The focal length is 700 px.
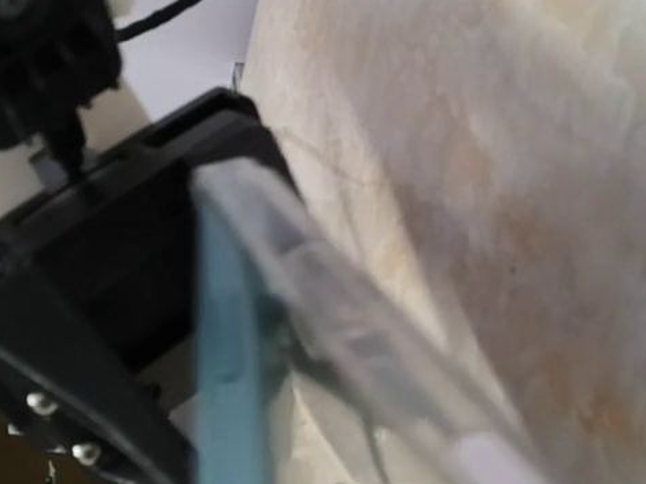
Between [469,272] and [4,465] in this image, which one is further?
[4,465]

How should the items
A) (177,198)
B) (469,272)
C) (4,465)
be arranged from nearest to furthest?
1. (177,198)
2. (469,272)
3. (4,465)

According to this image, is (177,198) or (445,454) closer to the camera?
(445,454)

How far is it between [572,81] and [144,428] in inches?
4.59

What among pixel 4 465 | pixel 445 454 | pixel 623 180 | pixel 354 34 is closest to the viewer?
pixel 445 454

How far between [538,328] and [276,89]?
1.154 feet

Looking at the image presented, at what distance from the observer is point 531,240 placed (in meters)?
0.161

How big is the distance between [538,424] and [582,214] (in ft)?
0.155

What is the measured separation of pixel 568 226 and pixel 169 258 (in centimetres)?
9.7

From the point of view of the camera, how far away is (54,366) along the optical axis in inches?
5.22

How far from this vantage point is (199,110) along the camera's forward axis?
18.1cm

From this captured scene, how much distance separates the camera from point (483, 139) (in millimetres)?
188

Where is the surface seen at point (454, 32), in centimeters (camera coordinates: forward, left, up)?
(21.2, -4.1, 6.5)

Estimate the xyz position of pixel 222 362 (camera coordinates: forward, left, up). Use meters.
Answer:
(0.101, 0.015, -0.018)

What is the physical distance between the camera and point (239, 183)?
0.480ft

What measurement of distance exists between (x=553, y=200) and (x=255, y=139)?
70 millimetres

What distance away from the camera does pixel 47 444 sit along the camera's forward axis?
0.179 metres

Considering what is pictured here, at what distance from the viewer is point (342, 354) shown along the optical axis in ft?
0.318

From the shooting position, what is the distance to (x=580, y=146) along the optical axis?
0.476ft

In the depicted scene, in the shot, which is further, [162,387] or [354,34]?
[354,34]

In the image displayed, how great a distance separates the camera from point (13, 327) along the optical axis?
13.7 centimetres

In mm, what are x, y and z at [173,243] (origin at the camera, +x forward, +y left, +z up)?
(171, 37, 0)

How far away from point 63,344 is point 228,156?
0.057 meters
